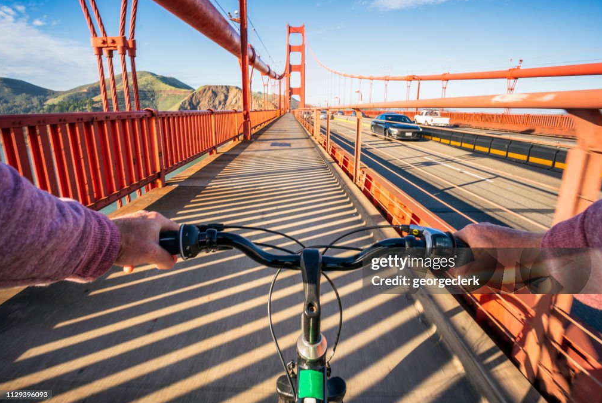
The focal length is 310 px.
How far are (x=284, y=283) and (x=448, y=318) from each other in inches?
47.6

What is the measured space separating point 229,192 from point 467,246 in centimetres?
442

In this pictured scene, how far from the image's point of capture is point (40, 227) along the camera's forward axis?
28.4 inches

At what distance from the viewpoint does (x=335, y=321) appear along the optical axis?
6.73 ft

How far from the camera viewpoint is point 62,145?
3004 mm

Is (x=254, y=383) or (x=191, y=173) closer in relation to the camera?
(x=254, y=383)

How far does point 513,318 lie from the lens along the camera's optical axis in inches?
65.0

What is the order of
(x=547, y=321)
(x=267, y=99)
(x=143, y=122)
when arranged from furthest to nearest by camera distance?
(x=267, y=99)
(x=143, y=122)
(x=547, y=321)

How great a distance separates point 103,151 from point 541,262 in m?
4.17

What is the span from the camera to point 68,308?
2.13 meters

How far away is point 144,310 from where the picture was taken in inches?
84.9

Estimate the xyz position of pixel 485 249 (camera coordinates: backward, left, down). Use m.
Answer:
(-0.95, -0.57, 0.15)

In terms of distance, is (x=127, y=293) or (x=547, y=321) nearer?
(x=547, y=321)

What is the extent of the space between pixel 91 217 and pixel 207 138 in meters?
7.98

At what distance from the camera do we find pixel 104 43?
540cm

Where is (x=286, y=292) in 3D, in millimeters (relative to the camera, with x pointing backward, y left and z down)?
(-2376, 107, 701)

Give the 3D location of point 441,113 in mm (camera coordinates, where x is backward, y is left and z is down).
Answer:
(-27725, -12623, -7934)

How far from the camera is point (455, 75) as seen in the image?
611 centimetres

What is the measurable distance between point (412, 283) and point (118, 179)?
3.60m

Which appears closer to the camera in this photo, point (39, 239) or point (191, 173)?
point (39, 239)

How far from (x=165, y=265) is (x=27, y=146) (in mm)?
2594

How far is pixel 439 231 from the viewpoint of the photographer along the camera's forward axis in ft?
3.12

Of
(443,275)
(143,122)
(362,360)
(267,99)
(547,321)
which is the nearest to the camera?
(547,321)
